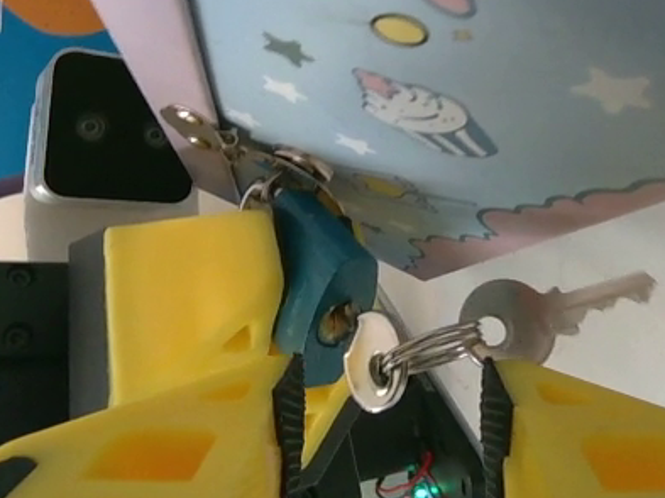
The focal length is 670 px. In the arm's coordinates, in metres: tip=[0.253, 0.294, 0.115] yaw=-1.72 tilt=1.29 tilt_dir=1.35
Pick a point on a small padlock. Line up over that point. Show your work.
Small padlock: at (329, 270)
Going straight down, the gripper lands at: (396, 388)
Gap right in the image ≈ -0.016 m
Gap up in the image ≈ 0.011 m
Image right, in the arm's axes = (cos(yaw), sin(yaw)) = (cos(-1.72), sin(-1.72)) = (-0.149, -0.989)
Image up, in the arm's axes = (-sin(yaw), cos(yaw)) = (0.989, -0.149)
Move = gap right × image right + gap up × image up = -0.016 × (-0.149, -0.989) + 0.011 × (0.989, -0.149) = (0.013, 0.014) m
New position = tip + move = (0.253, 0.294) + (0.013, 0.014) = (0.266, 0.308) m
Length of the move = √(0.013² + 0.014²) = 0.019 m
Lined up to begin with (within 0.02 m)? 0.019 < 0.02, so yes
